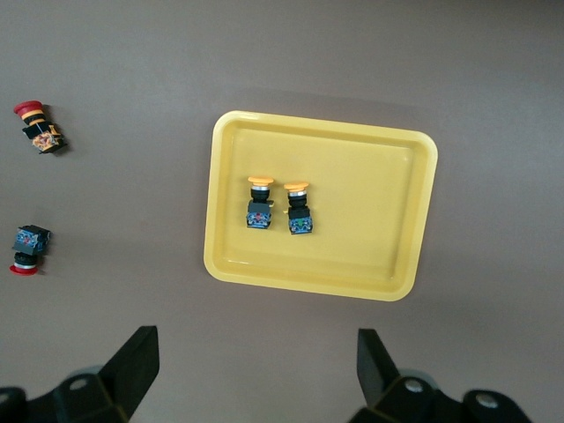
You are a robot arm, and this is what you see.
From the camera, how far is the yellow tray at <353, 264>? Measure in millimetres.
About 555 mm from the camera.
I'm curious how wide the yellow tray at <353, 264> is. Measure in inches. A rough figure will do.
13 in or so.
